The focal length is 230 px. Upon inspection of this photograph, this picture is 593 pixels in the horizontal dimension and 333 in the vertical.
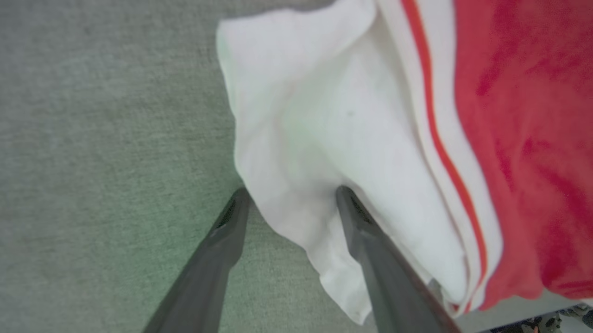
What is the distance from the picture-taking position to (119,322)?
103mm

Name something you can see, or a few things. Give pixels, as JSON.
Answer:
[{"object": "white cuff", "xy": [324, 138]}]

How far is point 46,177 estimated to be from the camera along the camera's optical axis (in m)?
0.083

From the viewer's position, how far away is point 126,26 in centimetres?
7.0

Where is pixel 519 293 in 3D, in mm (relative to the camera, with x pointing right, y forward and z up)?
(127, 121, -76)

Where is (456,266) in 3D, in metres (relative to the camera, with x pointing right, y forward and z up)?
(0.074, 0.101, -0.049)

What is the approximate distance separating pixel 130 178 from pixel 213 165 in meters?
0.032

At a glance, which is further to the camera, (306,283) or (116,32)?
(306,283)

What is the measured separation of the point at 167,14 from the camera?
0.070 metres

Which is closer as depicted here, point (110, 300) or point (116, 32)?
point (116, 32)

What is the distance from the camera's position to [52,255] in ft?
0.303

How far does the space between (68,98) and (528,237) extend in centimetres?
20.8

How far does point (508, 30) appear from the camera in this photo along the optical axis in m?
0.077

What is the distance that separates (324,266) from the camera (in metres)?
0.105

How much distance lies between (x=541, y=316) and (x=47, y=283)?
0.294 metres

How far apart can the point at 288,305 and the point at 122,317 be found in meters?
0.079

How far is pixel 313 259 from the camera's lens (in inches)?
4.09
